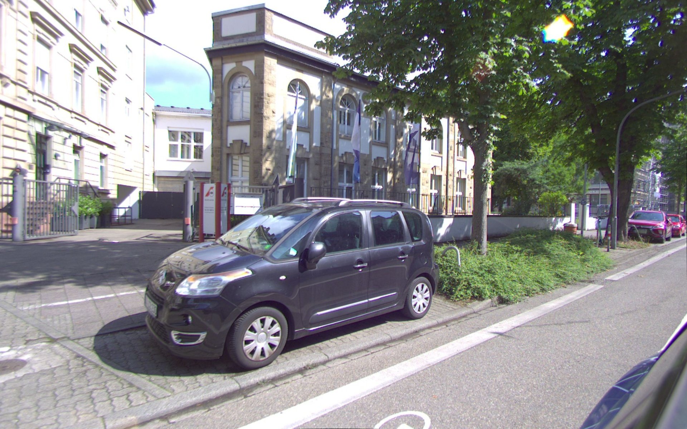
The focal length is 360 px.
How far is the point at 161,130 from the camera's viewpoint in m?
30.4

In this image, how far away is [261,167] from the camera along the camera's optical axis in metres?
15.2

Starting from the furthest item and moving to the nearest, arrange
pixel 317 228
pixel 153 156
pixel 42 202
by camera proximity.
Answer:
pixel 153 156 > pixel 42 202 > pixel 317 228

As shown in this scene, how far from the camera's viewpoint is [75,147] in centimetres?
1819

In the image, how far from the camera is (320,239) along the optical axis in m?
3.82

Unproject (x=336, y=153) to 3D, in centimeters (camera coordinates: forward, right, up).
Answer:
(1797, -14, 280)

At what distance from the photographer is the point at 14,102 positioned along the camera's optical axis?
12914 mm

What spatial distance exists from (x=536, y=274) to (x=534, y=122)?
15673 mm

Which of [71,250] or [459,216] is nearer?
[71,250]

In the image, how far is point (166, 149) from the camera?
30659 mm

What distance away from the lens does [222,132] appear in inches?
628

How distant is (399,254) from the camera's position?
4.59 m

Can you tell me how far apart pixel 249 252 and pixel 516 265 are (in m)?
5.89

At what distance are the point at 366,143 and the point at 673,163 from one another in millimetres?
24818

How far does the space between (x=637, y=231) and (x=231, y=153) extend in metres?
21.0

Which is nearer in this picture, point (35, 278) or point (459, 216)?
point (35, 278)

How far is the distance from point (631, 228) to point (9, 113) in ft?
93.5

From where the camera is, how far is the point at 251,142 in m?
15.5

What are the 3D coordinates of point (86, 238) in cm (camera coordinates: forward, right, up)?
(1173, -835, -90)

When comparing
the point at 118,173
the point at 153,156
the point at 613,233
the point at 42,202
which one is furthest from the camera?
the point at 153,156

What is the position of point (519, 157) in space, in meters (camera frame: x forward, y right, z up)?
(34.74, 17.65, 5.02)

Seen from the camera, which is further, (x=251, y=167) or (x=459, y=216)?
(x=251, y=167)

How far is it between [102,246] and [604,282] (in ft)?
42.1
